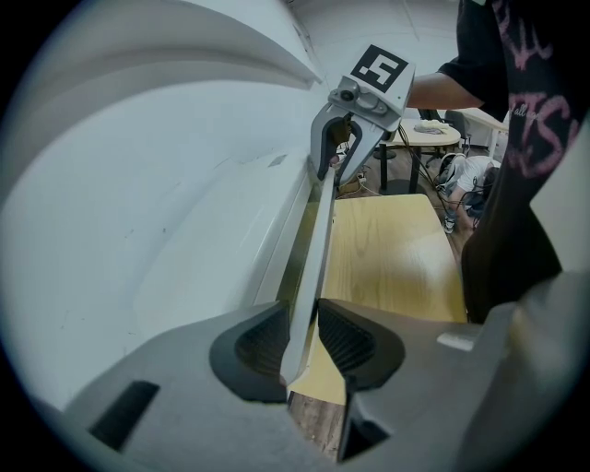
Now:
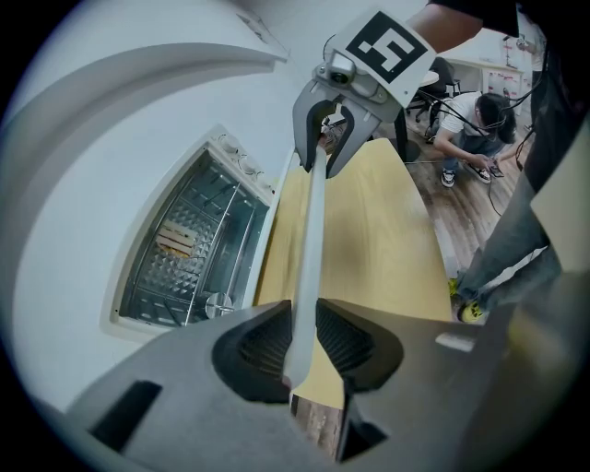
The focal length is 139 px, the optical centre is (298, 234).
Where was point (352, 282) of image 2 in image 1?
[409, 313]
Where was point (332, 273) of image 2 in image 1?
[394, 306]
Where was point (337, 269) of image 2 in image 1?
[398, 303]
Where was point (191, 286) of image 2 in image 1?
hidden
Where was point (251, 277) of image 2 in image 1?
hidden
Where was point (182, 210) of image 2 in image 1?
hidden
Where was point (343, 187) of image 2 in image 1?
[395, 233]
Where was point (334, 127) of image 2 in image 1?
hidden
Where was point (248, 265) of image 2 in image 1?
hidden
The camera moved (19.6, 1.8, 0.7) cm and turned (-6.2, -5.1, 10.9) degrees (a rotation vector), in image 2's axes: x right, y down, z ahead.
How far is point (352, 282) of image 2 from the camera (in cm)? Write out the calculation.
Match in image 1: (409, 313)
Lens distortion: too large to triangulate
Estimated depth ≈ 21.1 cm
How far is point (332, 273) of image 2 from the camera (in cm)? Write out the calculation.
Match in image 1: (394, 306)
Lens distortion: too large to triangulate
Estimated depth ≈ 23.6 cm
